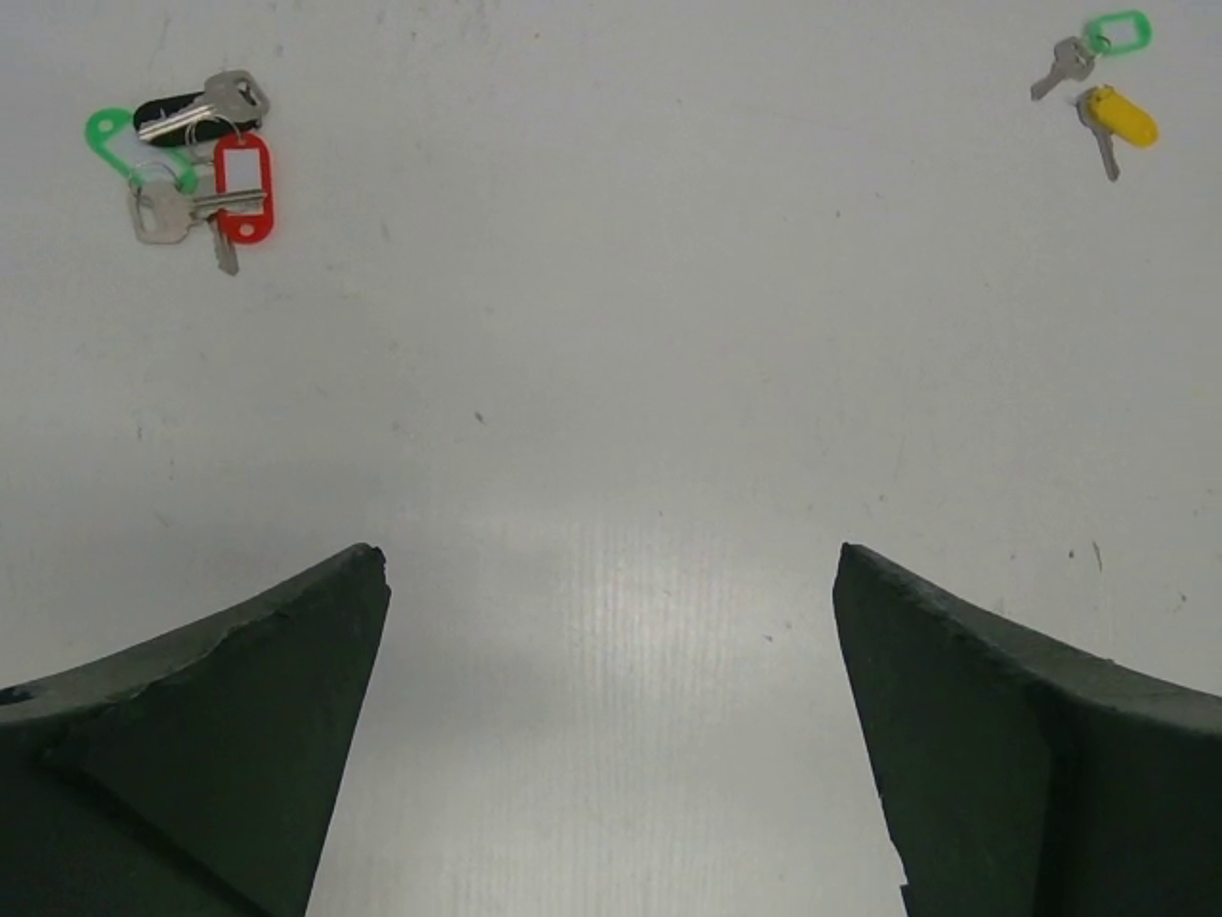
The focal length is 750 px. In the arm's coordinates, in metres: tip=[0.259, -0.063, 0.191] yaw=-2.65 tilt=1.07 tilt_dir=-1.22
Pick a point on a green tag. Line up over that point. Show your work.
Green tag: pixel (111, 138)
Where the gripper would land: (513, 580)
Offset right in the image ≈ -0.171 m
Offset up in the image ≈ 0.177 m
Image right, in the arm's axes = (cos(yaw), sin(yaw)) = (cos(-2.65), sin(-2.65)) = (-0.882, -0.472)
Image up, in the arm's axes = (-sin(yaw), cos(yaw)) = (0.472, -0.882)
Move = offset right * image right + offset up * image up = -0.171 * (-0.882, -0.472) + 0.177 * (0.472, -0.882) = (0.234, -0.075) m
Goal = tip + move = (0.259, -0.063) + (0.234, -0.075) = (0.493, -0.138) m
Length of the move = sqrt(0.234^2 + (-0.075)^2) = 0.246 m
Lined up before moving (within 0.02 m)? 0.246 >= 0.02, so no
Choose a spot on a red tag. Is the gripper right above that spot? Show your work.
Red tag: pixel (243, 161)
Where the gripper would land: (513, 580)
Offset right in the image ≈ -0.120 m
Offset up in the image ≈ 0.173 m
Image right, in the arm's axes = (cos(yaw), sin(yaw)) = (cos(-2.65), sin(-2.65)) = (-0.882, -0.472)
Image up, in the arm's axes = (-sin(yaw), cos(yaw)) = (0.472, -0.882)
Move = offset right * image right + offset up * image up = -0.120 * (-0.882, -0.472) + 0.173 * (0.472, -0.882) = (0.187, -0.096) m
Goal = tip + move = (0.259, -0.063) + (0.187, -0.096) = (0.446, -0.159) m
Length of the move = sqrt(0.187^2 + (-0.096)^2) = 0.210 m
Lined up (within 0.02 m)? 0.210 >= 0.02, so no
